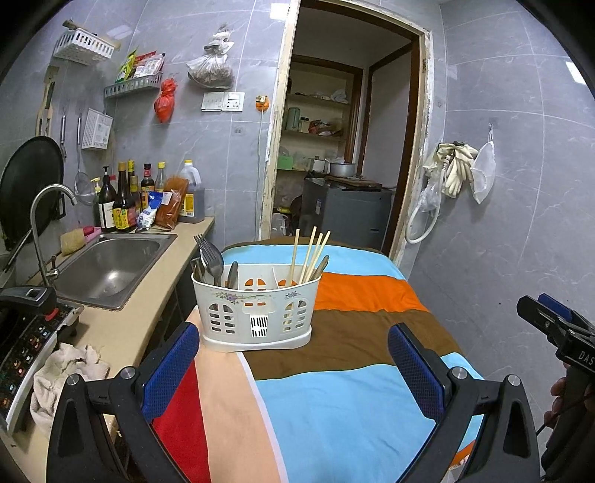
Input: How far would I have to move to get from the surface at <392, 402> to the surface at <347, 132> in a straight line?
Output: 228.4 centimetres.
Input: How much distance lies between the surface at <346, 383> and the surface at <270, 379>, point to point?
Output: 10.9 centimetres.
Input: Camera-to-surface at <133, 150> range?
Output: 74.0 centimetres.
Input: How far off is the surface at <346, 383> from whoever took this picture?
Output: 29.2 centimetres.
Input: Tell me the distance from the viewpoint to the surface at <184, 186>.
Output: 76.4 centimetres.
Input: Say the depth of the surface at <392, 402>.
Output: 25.8 centimetres.
